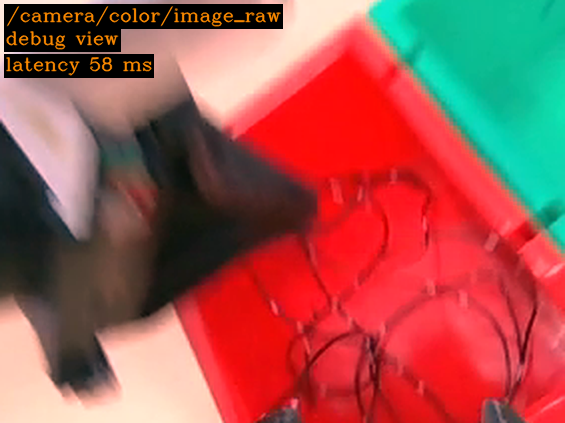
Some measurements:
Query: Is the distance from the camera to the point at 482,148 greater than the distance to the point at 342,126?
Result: no
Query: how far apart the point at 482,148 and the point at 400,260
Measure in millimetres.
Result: 94 millimetres
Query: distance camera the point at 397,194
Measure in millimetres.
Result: 361 millimetres
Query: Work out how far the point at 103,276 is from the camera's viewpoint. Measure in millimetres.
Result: 205 millimetres
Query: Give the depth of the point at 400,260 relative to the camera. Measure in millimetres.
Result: 344 millimetres
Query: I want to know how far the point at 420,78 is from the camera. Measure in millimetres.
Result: 291 millimetres
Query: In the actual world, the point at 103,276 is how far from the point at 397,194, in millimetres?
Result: 185 millimetres
